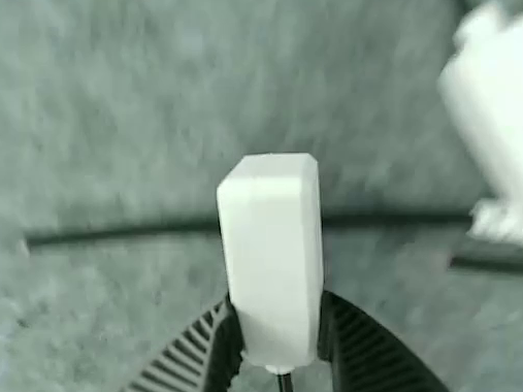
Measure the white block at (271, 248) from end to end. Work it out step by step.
Actual span ≈ 5.8 cm
Endpoints: (266, 155), (278, 373)
Span in the image = √((278 - 266)² + (373 - 155)²) = 218 px
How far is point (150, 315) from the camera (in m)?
0.144
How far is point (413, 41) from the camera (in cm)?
14.3
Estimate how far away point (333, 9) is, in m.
0.140
